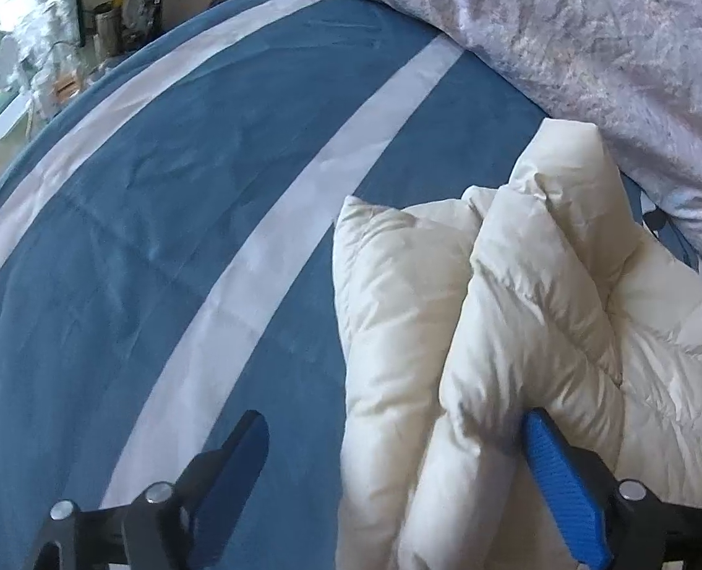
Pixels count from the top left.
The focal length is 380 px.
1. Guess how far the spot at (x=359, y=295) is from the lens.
13.2 centimeters
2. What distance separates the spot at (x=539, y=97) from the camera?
28.2 centimeters
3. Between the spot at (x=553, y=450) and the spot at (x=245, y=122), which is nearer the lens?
the spot at (x=553, y=450)
